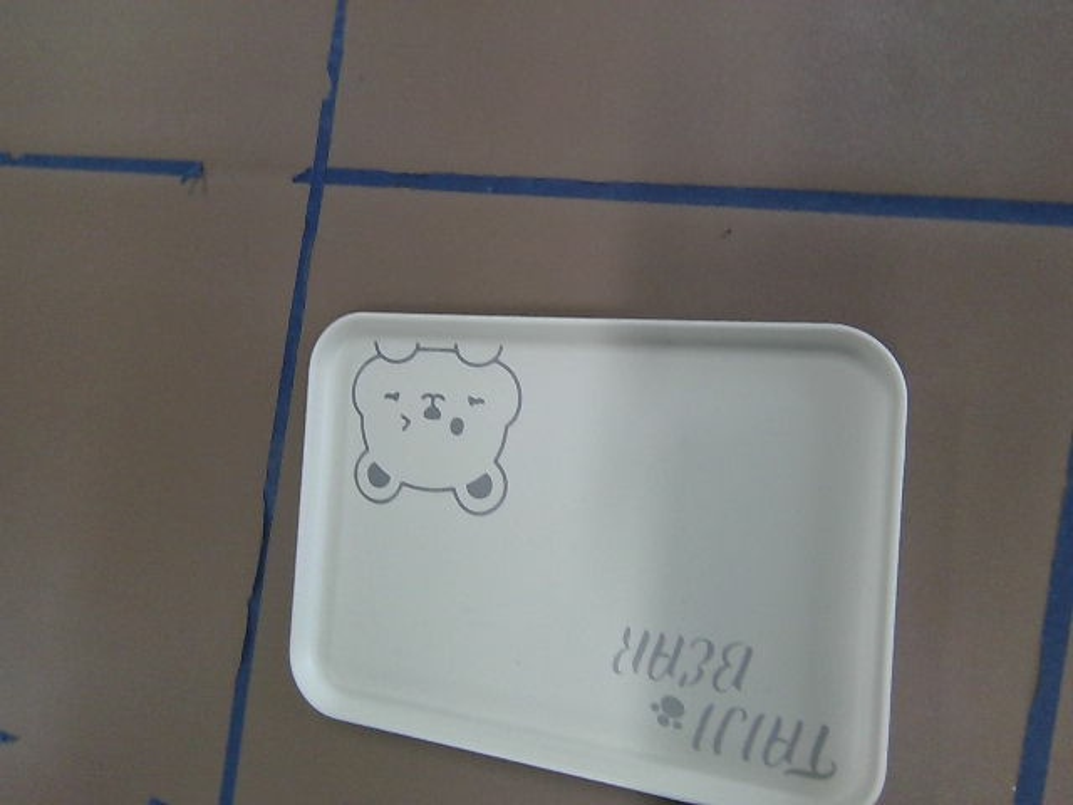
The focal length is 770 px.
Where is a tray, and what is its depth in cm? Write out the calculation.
Position in the image: (597, 545)
Edges: (299, 535), (894, 571)
Size in the image = √((894 − 299)² + (571 − 535)²) = 596 px
Real size ≈ 30.9 cm
Distance from the camera = focal length × real size / size in the image = 770 × 30.9 / 596 = 39.9 cm
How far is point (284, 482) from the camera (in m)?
0.458
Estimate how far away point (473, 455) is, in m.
0.414
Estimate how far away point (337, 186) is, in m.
0.455
